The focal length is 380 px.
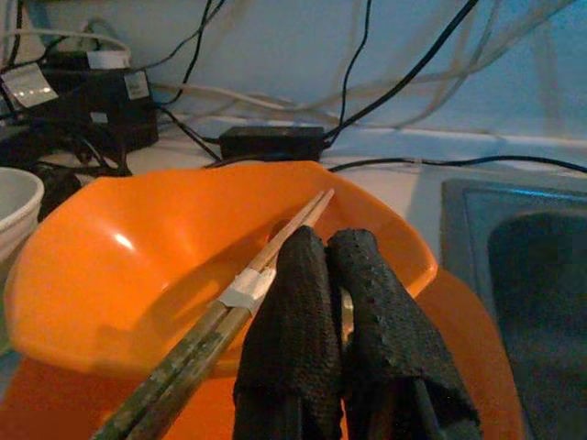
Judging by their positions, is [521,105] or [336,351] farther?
[521,105]

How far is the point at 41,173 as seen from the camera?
0.355 m

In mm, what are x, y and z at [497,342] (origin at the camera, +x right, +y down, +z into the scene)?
(97, 60, 178)

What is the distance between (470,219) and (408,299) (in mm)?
298

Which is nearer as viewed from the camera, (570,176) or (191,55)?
(570,176)

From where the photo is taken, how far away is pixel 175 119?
1.652ft

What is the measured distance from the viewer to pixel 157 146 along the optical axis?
1.756 feet

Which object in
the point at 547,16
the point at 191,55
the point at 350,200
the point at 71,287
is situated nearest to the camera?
the point at 71,287

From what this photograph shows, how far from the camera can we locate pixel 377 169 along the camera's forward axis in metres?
0.438

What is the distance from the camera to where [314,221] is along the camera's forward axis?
8.23 inches

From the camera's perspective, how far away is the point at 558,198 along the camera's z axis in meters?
0.364

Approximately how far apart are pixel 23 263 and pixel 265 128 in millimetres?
358

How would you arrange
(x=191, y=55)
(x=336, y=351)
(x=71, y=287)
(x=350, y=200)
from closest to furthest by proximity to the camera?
1. (x=336, y=351)
2. (x=71, y=287)
3. (x=350, y=200)
4. (x=191, y=55)

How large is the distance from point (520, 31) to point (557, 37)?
3.3cm

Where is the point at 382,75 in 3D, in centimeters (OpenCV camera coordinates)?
(10.0, -16.5, 42.8)

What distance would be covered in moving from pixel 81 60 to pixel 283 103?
0.876 feet

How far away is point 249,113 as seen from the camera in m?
0.511

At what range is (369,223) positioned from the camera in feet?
0.735

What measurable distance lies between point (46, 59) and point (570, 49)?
1.999ft

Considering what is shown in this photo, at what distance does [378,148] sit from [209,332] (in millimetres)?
405

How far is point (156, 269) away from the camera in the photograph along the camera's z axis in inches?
9.69

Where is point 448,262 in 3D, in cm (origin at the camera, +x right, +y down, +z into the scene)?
(11.2, 3.2, 27.5)

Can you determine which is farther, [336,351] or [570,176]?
[570,176]
